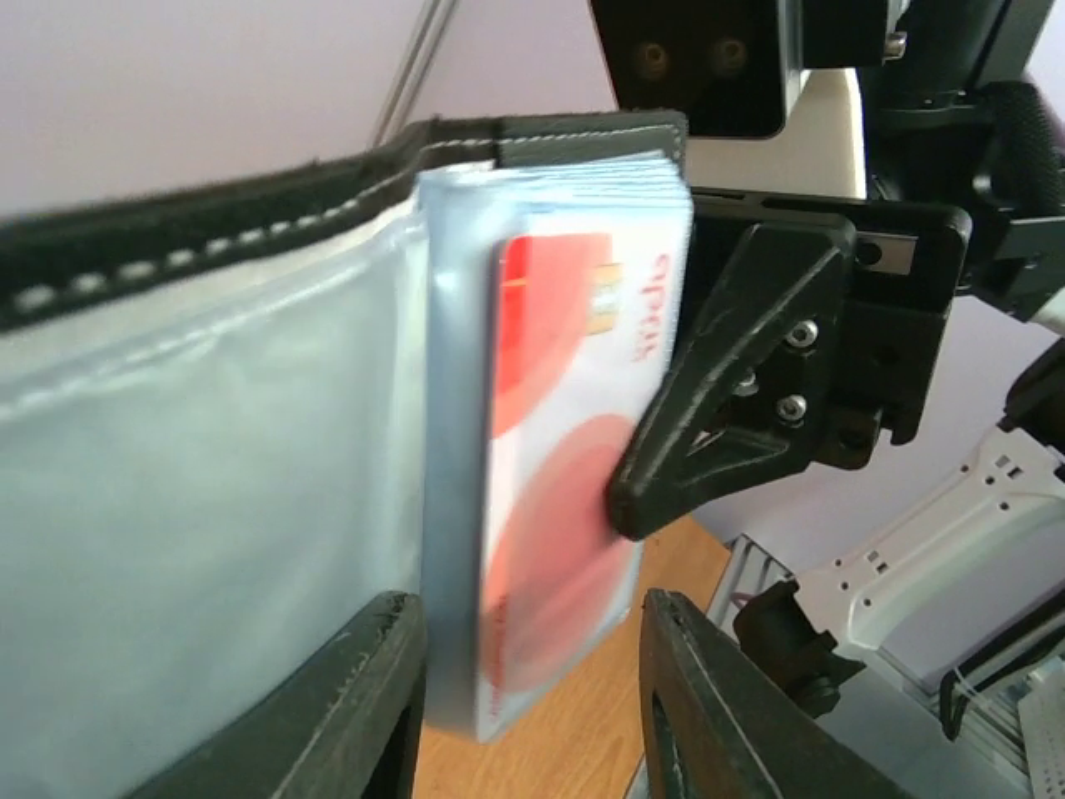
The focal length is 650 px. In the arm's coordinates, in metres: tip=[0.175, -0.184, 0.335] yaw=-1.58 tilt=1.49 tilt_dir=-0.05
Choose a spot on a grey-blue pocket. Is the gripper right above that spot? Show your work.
Grey-blue pocket: at (200, 500)
Going straight down, the gripper lands at: (479, 688)
Gap right in the picture ≈ -0.046 m
Gap up in the picture ≈ -0.015 m (measured in the arm's xy plane; from this camera angle, the point appears above the landing spot)
Picture right, in the arm's axes = (cos(yaw), sin(yaw)) = (cos(-1.58), sin(-1.58)) = (-0.009, -1.000)
Picture up, in the arm's axes = (-sin(yaw), cos(yaw)) = (1.000, -0.009)
Move = gap right · picture right + gap up · picture up = -0.046 · (-0.009, -1.000) + (-0.015) · (1.000, -0.009) = (-0.015, 0.046) m
New position = tip + move = (0.175, -0.184) + (-0.015, 0.046) = (0.160, -0.138) m
Length of the move = √((-0.015)² + 0.046²) = 0.048 m
Lined up (within 0.02 m)? 0.048 ≥ 0.02, so no
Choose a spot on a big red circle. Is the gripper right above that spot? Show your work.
Big red circle: at (558, 500)
Going straight down, the gripper lands at: (479, 688)
Gap right in the picture ≈ 0.000 m
Gap up in the picture ≈ 0.020 m
Picture right, in the arm's axes = (cos(yaw), sin(yaw)) = (cos(-1.58), sin(-1.58)) = (-0.009, -1.000)
Picture up, in the arm's axes = (-sin(yaw), cos(yaw)) = (1.000, -0.009)
Move = gap right · picture right + gap up · picture up = 0.000 · (-0.009, -1.000) + 0.020 · (1.000, -0.009) = (0.020, 0.000) m
New position = tip + move = (0.175, -0.184) + (0.020, 0.000) = (0.195, -0.184) m
Length of the move = √(0.020² + 0.000²) = 0.02000 m
Lined up (within 0.02 m)? 0.02000 ≥ 0.02, so no
